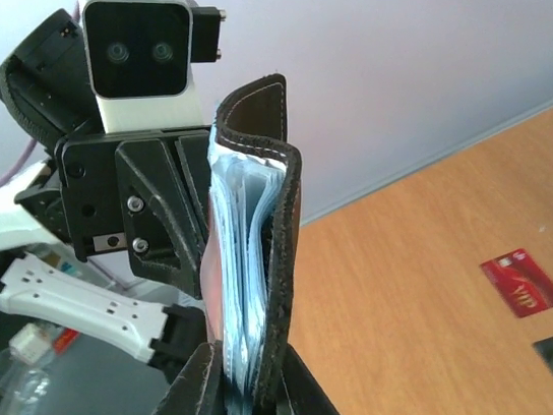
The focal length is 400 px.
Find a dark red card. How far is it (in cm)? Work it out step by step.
Pixel: (525, 286)
Opposite edges: (503, 255), (543, 309)
Size in the image = √((543 - 503)² + (309 - 255)²) = 67 px
Real size ≈ 7.8 cm
Distance from the camera = focal length × real size / size in the image = 400 × 7.8 / 67 = 46.6 cm
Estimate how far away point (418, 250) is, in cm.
56.5
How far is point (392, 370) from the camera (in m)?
0.473
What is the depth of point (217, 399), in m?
0.070
